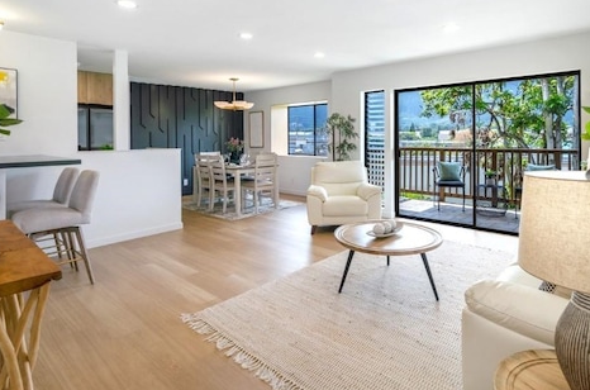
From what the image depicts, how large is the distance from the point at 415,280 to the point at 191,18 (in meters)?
3.05

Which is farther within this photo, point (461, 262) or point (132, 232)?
point (132, 232)

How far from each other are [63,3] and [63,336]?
250cm

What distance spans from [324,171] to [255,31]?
6.71 feet

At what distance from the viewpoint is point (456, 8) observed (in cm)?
298

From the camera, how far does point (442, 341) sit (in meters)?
2.21

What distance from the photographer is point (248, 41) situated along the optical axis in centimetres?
427

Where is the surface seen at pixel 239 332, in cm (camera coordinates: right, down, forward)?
(-32, 84, 244)

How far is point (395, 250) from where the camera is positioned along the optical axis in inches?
106

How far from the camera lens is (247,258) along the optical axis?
3887mm

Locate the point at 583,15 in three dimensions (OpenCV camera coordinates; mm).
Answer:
(2584, -1606, 3072)

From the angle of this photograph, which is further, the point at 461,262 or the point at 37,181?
the point at 37,181

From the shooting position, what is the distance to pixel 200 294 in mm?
3066

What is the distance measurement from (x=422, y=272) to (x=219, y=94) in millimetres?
6712

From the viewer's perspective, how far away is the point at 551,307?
1.34m

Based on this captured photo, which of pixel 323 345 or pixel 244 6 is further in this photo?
pixel 244 6

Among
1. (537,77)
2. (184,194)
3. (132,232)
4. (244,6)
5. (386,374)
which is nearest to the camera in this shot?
(386,374)

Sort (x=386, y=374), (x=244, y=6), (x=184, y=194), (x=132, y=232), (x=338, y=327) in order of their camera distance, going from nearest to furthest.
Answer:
(x=386, y=374)
(x=338, y=327)
(x=244, y=6)
(x=132, y=232)
(x=184, y=194)

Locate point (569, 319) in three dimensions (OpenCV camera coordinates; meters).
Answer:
(0.69, 0.31, 0.91)

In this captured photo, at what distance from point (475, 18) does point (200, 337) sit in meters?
3.39

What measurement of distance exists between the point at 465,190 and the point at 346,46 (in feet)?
10.1

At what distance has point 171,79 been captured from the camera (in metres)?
7.08

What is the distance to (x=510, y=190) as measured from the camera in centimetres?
544
